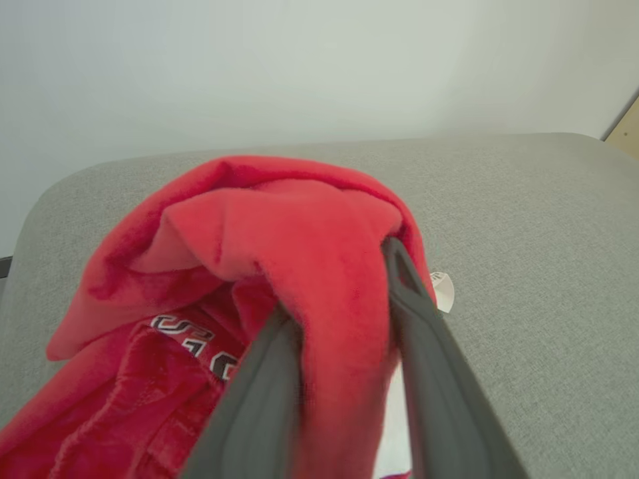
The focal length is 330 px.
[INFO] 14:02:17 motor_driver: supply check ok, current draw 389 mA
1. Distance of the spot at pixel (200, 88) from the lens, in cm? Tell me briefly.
The spot at pixel (200, 88) has a depth from the camera of 56.9 centimeters.
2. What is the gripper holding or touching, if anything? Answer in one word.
Cloth
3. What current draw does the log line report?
389 mA
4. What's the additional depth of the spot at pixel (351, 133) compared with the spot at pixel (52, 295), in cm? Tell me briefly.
Depth-wise, the spot at pixel (351, 133) exceeds the spot at pixel (52, 295) by 48.2 centimeters.
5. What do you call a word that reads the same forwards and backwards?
A word that reads the same in both directions is called a palindrome.
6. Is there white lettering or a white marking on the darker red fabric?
Yes, there is.
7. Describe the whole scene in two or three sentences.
Bunched-up red fabric fills the lower left and middle of the view, with blurry dark gripper fingers close to the camera. Behind it is a plain grey surface with a rounded corner, set against a pale background. A bit of tan material shows at the right edge.
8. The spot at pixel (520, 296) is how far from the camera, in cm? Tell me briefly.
Relative to the camera, the spot at pixel (520, 296) sits at a depth of 26.3 centimeters.
